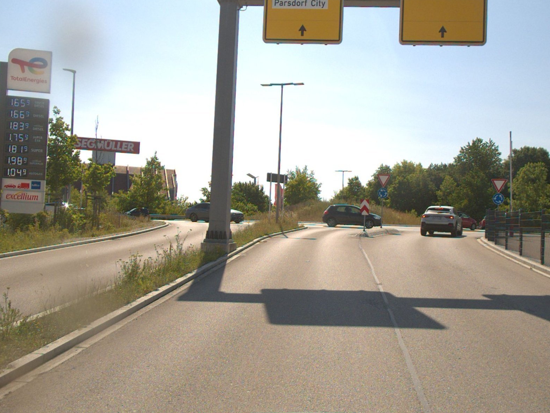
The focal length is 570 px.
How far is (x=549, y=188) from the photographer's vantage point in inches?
2789

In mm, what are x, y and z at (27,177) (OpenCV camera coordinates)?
(-8363, -922, 19221)

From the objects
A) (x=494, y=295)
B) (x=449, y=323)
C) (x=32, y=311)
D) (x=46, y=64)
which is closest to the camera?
(x=449, y=323)

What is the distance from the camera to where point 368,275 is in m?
12.2

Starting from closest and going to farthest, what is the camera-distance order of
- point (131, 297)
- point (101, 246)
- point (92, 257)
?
1. point (131, 297)
2. point (92, 257)
3. point (101, 246)

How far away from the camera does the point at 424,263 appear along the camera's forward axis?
14683 mm

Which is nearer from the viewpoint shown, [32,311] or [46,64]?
[32,311]

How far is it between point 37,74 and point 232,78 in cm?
738

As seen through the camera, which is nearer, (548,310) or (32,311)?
(32,311)

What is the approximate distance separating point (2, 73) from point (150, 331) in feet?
51.0

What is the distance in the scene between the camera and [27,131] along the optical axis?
63.2 ft

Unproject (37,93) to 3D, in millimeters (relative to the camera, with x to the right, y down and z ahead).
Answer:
(-8095, -3681, 19351)

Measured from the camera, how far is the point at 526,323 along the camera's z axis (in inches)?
291

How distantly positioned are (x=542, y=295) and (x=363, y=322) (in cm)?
418

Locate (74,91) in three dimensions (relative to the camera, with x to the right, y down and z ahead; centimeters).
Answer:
(-974, -532, 2760)

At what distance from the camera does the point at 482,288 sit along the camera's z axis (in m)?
10.5

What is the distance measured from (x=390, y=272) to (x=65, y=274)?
6914mm

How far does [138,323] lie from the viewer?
724cm

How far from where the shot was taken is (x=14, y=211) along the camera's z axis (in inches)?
754

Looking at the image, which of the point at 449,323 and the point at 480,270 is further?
the point at 480,270

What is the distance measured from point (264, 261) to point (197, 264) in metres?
2.57

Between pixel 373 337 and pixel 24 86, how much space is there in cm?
1681

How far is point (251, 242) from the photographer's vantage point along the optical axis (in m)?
20.4
